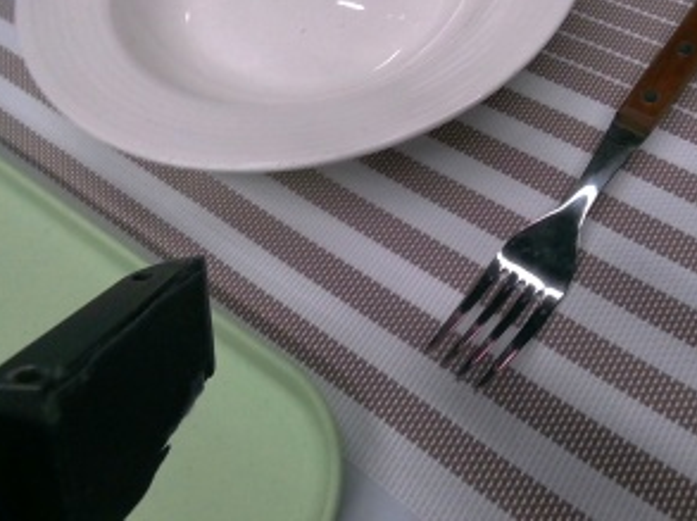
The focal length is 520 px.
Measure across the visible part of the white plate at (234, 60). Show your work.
Real size ≈ 16.5 cm
Edge pixels: (27, 60), (526, 60)
Size in pixels = 526 − 27 = 499 px
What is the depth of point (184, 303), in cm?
7.8
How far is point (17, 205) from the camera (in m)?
0.187
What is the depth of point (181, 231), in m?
0.180
